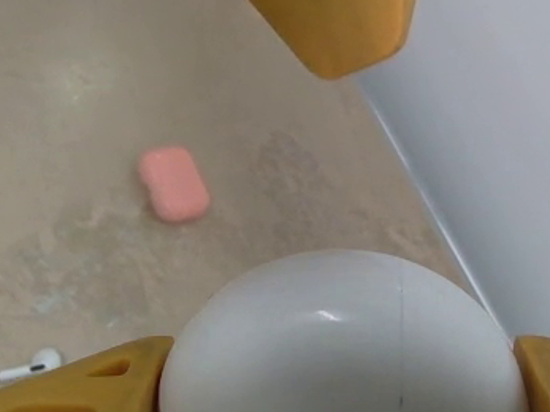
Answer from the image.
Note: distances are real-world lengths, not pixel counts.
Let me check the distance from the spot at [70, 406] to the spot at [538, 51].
66.6 cm
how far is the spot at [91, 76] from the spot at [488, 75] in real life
43.5 cm
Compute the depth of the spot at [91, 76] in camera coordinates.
50.3 cm
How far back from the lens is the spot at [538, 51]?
63.5 cm
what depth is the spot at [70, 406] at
7.7 cm
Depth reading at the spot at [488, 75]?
68.5 cm
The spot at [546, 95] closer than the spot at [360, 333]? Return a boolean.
False
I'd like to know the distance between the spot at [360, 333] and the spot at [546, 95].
65.1 cm
